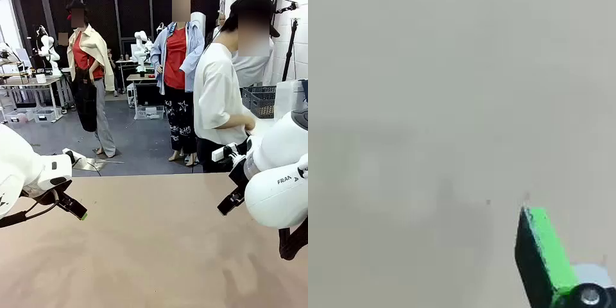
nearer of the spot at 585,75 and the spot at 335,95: spot at 335,95
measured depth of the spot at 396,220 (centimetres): 24.4
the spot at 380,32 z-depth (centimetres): 25.3
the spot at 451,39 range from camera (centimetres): 26.6
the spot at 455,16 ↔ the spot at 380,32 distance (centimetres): 5.1
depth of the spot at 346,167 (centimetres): 23.9
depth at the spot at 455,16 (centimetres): 26.8
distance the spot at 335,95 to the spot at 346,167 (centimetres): 4.2
